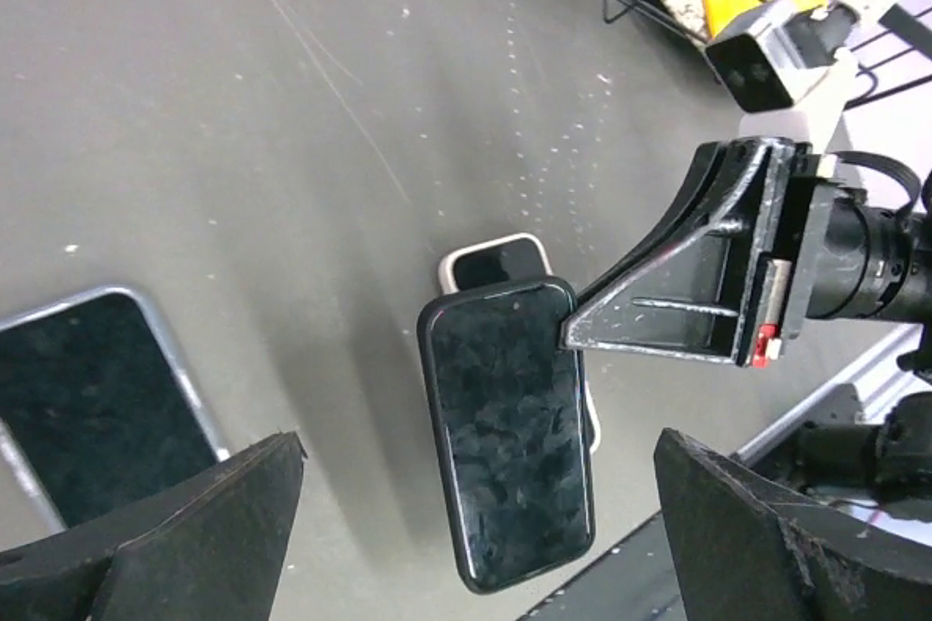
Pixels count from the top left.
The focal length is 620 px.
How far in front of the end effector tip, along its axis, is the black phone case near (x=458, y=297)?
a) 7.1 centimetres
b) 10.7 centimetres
b)
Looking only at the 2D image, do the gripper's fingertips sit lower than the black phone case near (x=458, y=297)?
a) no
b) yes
b)
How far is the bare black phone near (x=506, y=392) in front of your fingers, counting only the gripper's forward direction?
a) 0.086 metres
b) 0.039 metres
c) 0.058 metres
a)
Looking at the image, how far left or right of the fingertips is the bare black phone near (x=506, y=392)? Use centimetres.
Right 1.4 centimetres
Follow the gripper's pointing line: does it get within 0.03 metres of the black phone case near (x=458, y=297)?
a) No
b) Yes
a)
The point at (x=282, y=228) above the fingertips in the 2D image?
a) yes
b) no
a)
